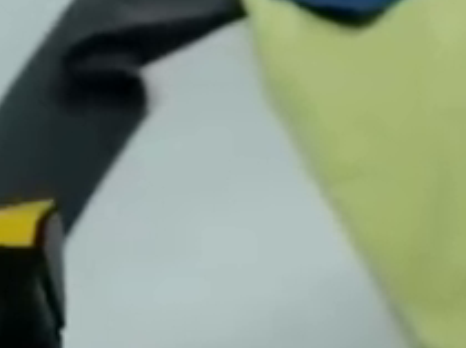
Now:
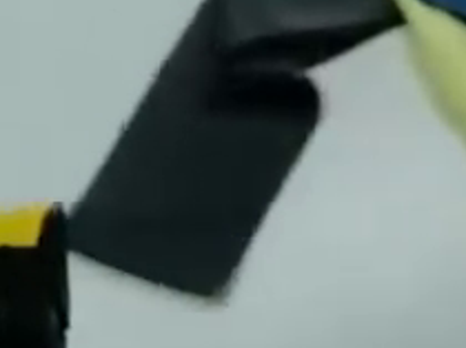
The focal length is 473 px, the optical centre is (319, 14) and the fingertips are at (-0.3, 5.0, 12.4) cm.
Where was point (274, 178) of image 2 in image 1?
[94, 175]
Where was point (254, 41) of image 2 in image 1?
[88, 40]
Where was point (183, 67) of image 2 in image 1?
[37, 69]
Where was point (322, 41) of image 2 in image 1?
[159, 36]
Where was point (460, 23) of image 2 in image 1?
[303, 11]
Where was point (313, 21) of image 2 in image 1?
[152, 17]
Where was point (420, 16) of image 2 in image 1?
[262, 7]
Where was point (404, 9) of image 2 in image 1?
[247, 1]
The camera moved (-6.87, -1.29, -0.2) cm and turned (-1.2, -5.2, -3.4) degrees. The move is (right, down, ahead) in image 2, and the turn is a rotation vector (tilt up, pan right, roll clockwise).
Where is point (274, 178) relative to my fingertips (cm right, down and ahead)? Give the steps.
Same point in image 1: (94, 175)
Lens distortion: too large to triangulate
Estimated depth ≈ 20.9 cm
Right of the camera ≈ -2.1 cm
Down from the camera ≈ 7.6 cm
Offset = (right, down, depth) - fingertips = (-2.1, 7.6, 20.9) - (-0.3, 5.0, 12.4) = (-1.8, 2.6, 8.5) cm
Between the fingers? no
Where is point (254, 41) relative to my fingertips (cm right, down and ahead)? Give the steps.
Same point in image 1: (88, 40)
Lens distortion: too large to triangulate
Estimated depth ≈ 25.0 cm
Right of the camera = (x - centre x) × depth / focal length = (254 - 319) × 25.0 / 473 = -3.4 cm
Down from the camera = (y - centre y) × depth / focal length = (41 - 14) × 25.0 / 473 = 1.4 cm
Offset = (right, down, depth) - fingertips = (-3.4, 1.4, 25.0) - (-0.3, 5.0, 12.4) = (-3.1, -3.6, 12.6) cm
Between the fingers? no
